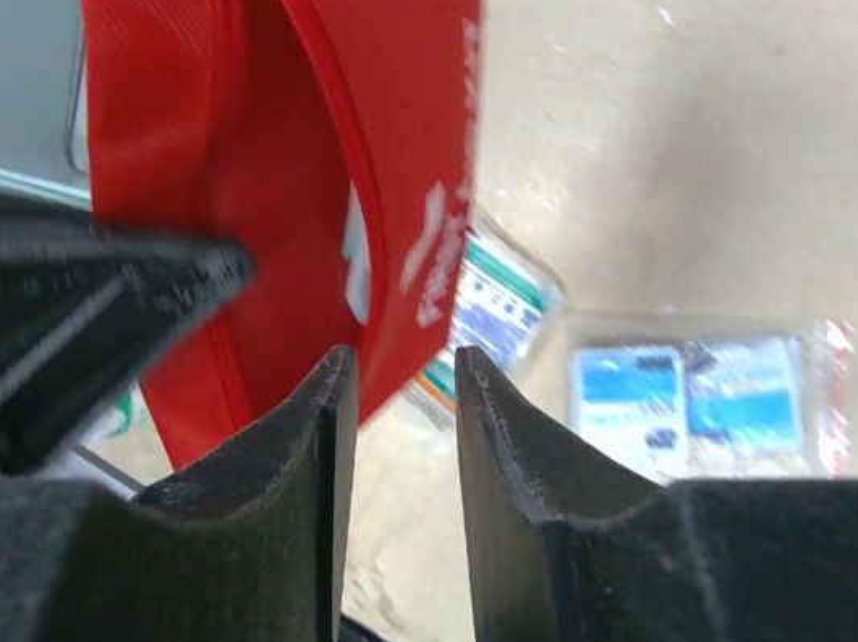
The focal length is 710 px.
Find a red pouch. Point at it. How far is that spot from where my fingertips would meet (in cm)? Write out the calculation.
Where the fingertips would meet: at (405, 360), depth ≈ 15.0 cm
Red pouch: at (282, 26), depth ≈ 15.4 cm
Ahead = object depth - fingertip depth = 15.4 - 15.0 = 0.4 cm
Right of the fingertips ≈ -2.7 cm
Down from the fingertips ≈ -7.2 cm
Total distance = sqrt(ahead^2 + right^2 + down^2) = sqrt(0.4^2 + (-2.7)^2 + (-7.2)^2) = 7.7 cm
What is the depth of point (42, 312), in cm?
15.7
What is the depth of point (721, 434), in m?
0.321
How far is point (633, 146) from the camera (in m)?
0.341
